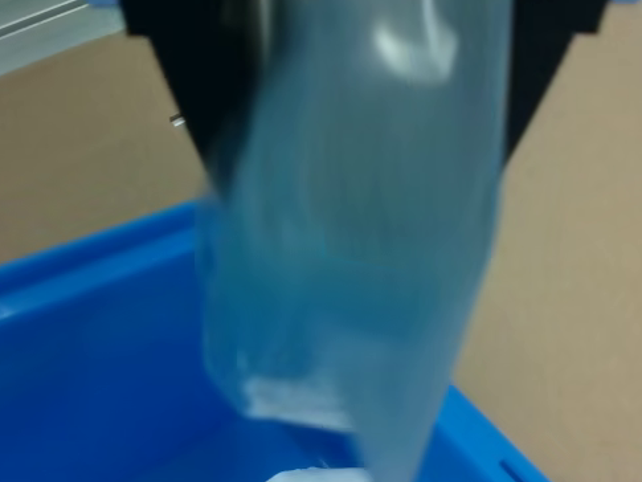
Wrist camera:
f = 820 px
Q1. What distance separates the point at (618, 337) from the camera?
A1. Approximately 36.8 cm.

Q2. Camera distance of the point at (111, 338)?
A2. That's 23.7 cm.

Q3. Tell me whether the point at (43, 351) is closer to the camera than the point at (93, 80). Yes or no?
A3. yes

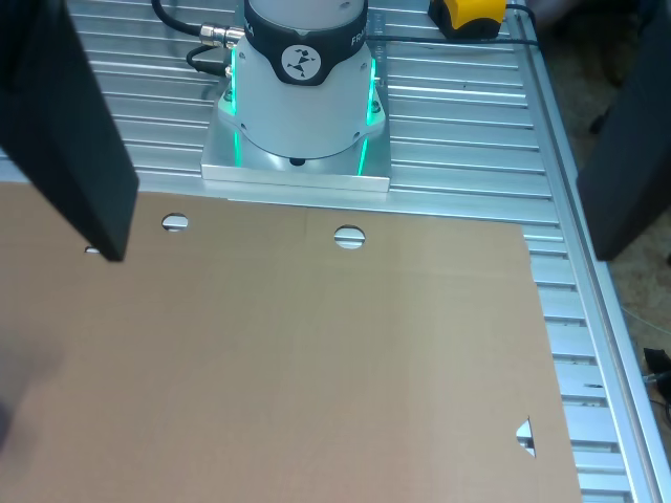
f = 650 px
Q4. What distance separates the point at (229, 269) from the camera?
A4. Approximately 60.5 cm.

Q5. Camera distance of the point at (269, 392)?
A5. That's 52.7 cm.

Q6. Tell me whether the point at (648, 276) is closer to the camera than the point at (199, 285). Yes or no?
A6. no

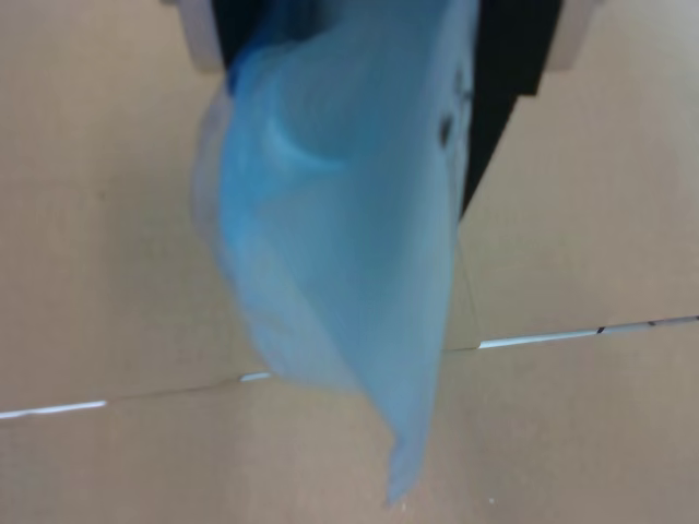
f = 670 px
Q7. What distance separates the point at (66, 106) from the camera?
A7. Approximately 24.8 cm.

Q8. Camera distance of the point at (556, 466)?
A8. That's 22.1 cm.

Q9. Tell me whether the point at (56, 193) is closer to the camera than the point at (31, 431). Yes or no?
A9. no

